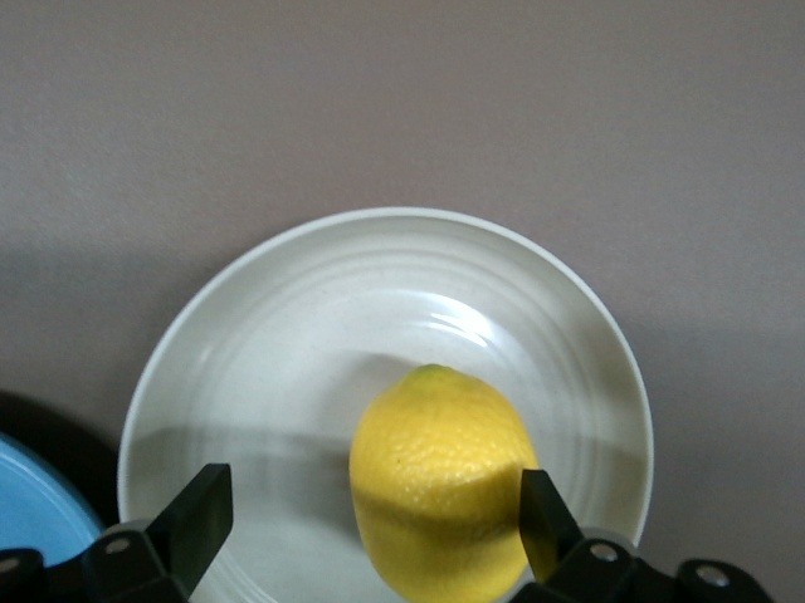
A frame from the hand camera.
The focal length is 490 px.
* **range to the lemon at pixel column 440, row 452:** 14 cm.
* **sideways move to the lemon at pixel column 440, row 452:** Right by 2 cm.
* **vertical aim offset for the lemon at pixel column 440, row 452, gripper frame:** Up by 2 cm.
